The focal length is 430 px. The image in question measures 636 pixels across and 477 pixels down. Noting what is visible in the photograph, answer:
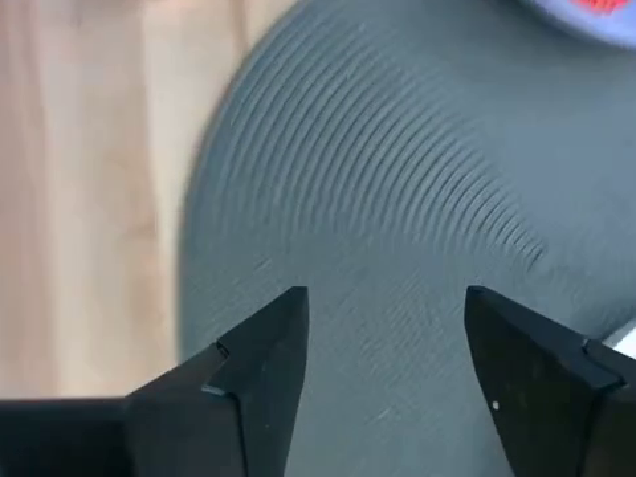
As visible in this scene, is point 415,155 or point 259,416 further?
point 415,155

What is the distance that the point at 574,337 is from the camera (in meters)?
0.07

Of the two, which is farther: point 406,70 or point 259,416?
point 406,70

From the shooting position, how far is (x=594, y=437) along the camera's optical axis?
0.191 ft

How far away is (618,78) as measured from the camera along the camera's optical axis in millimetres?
219

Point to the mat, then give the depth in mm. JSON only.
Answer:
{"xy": [464, 172], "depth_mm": 210}

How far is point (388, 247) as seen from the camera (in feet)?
0.68

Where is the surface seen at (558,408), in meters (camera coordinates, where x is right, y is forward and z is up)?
(0.039, 0.067, -0.028)

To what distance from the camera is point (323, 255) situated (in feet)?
0.67

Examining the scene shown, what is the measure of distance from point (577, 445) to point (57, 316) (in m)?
0.20

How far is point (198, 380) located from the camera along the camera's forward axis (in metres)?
0.06

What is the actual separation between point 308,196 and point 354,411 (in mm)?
103

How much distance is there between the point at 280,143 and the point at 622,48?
193 millimetres

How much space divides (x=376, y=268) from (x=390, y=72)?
0.10 meters

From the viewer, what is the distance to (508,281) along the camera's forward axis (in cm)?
21.0

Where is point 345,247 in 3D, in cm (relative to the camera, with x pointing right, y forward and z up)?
(1.3, 20.4, -0.4)

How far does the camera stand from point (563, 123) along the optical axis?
215mm
